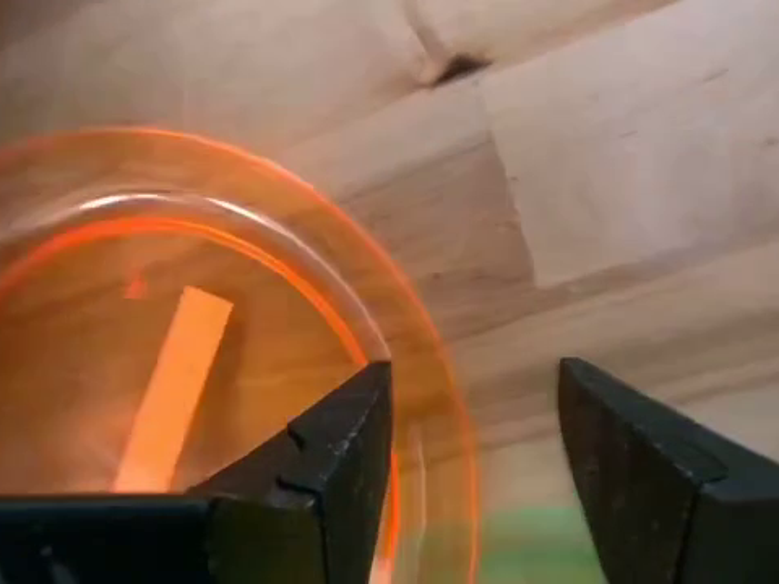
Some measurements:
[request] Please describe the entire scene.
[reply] A translucent orange round dish rests on a wooden surface made of joined planks, with a flat orange strip visible within its rim. The two dark jaws of a gripper extend into view from the bottom of the image, one of them overlapping the dish. A blurry green patch is visible near the bottom, between the jaws.
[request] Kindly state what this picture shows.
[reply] The picture shows a gripper's dark jaws above a wooden surface, on which there is a translucent orange round dish with an orange strip inside its rim.
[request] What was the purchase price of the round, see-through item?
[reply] The price cannot be determined from the photo.
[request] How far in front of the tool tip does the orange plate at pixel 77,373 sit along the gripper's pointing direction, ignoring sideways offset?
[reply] Looks like 1 inch.
